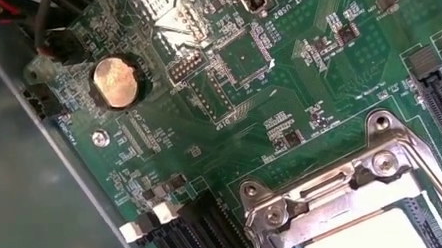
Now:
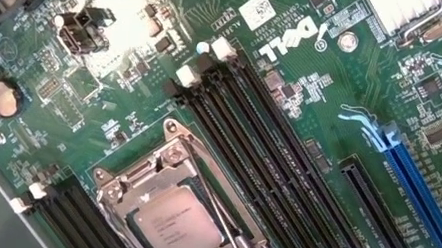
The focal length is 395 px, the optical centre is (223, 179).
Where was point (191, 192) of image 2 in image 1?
[405, 219]
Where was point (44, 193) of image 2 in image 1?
[174, 216]
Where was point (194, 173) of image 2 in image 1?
[416, 191]
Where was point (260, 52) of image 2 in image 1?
out of view
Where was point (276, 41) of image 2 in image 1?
out of view
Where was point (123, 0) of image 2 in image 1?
out of view
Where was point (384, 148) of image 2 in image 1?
out of view
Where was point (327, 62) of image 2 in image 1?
out of view
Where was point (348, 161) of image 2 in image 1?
out of view
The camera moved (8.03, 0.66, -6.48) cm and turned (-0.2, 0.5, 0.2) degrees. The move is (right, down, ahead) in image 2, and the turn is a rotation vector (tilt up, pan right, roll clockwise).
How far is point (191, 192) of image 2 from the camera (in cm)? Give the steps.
Match in image 1: (405, 219)
Lens distortion: small
With the camera's turn undone = (405, 219) rotated by (0.2, -0.5, -0.2) degrees = (401, 217)
Shift in x = 401 − 191 = 210 px
Pixels from centre = 401 − 223 = 178 px
Depth = (focal length × move right − pixels from centre × move ahead) ÷ shift = (395 × 8.03 − 178 × (-6.48)) ÷ 210 = (3171.85 − (-1153.44)) ÷ 210 = 4325.29 ÷ 210 = 20.6 cm
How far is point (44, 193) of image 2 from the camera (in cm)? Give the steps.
Match in image 1: (174, 216)
Lens distortion: small
With the camera's turn undone = (174, 216) rotated by (0.2, -0.5, -0.2) degrees = (171, 215)
Shift in x = 171 − 44 = 127 px
Pixels from centre = 171 − 223 = -52 px
Depth = (focal length × move right − pixels from centre × move ahead) ÷ shift = (395 × 8.03 − (-52) × (-6.48)) ÷ 127 = (3171.85 − 336.96) ÷ 127 = 2834.89 ÷ 127 = 22.3 cm
